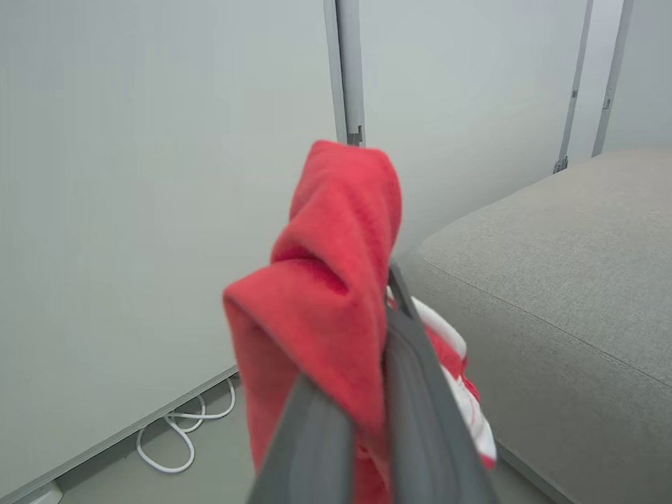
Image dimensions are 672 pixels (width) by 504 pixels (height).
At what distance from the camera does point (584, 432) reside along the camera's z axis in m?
0.34

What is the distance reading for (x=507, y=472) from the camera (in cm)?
53.7

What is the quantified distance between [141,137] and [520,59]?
1014 mm

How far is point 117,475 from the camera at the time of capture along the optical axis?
2.161ft

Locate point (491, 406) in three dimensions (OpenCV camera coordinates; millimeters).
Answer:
(217, 217, 457)

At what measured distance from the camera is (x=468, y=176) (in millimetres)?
997

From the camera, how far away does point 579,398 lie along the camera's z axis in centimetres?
34.1

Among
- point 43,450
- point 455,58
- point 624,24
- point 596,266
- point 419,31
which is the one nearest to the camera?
point 596,266

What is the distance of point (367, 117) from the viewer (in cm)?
72.2

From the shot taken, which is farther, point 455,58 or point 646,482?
point 455,58

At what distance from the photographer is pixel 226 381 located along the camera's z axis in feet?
2.67

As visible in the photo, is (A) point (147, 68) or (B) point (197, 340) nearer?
(A) point (147, 68)

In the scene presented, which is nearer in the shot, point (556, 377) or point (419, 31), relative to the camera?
point (556, 377)

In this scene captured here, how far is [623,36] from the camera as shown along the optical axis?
3.185 feet

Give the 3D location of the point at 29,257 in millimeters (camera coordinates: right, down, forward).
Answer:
(-410, 8, 491)

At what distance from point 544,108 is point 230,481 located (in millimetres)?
1386

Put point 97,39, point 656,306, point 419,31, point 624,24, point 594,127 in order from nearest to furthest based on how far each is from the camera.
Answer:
point 656,306, point 97,39, point 419,31, point 624,24, point 594,127

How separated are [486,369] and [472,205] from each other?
2.400 feet

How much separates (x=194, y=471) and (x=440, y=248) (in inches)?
23.33

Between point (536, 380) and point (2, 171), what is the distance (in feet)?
2.29

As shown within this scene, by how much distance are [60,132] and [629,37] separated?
59.38 inches

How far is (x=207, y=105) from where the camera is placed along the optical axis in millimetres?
549

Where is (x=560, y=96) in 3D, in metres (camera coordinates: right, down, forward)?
(0.827, -0.576, 1.140)
